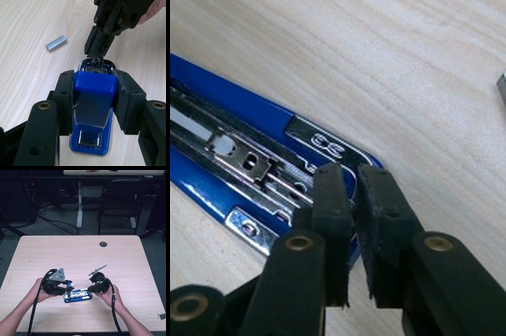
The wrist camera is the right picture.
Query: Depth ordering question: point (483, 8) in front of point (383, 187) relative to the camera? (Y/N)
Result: N
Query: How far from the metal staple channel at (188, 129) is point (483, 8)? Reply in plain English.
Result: Between point (483, 8) and the metal staple channel at (188, 129), the distance is 140 mm.
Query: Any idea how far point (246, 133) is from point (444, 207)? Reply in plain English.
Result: The direct distance between point (246, 133) and point (444, 207) works out to 88 mm.
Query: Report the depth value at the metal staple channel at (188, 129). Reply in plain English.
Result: The range from the camera to the metal staple channel at (188, 129) is 136 mm.
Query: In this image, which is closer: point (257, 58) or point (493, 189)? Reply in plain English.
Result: Comparing how far point (257, 58) and point (493, 189) are from the camera, the nearer is point (493, 189).
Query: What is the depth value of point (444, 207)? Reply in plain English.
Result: The image puts point (444, 207) at a depth of 134 mm.
